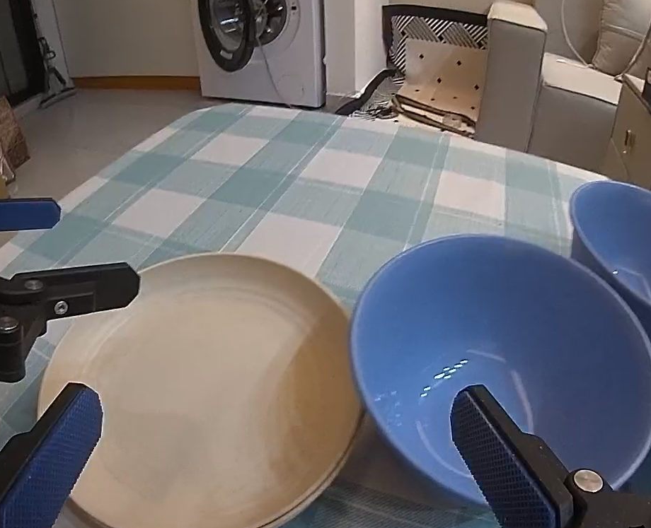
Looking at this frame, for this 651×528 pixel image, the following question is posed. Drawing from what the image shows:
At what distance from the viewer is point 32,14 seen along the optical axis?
1855 millimetres

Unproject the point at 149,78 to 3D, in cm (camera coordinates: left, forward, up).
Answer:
(95.7, 212.3, 104.7)

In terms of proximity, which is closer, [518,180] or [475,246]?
[475,246]

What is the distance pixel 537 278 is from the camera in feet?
0.816

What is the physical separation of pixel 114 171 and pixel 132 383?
1.116 feet

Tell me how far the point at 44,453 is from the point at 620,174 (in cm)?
116.4

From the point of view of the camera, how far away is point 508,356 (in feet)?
0.851

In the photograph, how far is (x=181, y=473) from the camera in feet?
0.709

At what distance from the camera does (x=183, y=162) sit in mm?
510

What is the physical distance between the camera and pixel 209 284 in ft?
1.005

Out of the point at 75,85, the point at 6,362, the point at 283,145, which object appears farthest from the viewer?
the point at 75,85

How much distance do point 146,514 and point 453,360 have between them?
0.200 m

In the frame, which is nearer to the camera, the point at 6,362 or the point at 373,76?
the point at 6,362

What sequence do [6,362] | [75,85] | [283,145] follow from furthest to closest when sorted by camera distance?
1. [75,85]
2. [283,145]
3. [6,362]

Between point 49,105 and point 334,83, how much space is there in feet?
5.956

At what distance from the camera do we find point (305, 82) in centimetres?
170.8

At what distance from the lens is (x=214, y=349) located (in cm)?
28.3

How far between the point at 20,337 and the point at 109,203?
0.383 meters

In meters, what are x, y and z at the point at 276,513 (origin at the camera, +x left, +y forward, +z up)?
(0.020, 0.172, -0.113)

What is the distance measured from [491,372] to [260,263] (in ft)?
0.561

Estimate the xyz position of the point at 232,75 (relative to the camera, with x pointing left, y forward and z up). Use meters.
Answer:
(0.401, 1.787, 0.851)

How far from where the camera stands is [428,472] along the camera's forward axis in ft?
0.477

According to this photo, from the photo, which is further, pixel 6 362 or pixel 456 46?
pixel 456 46
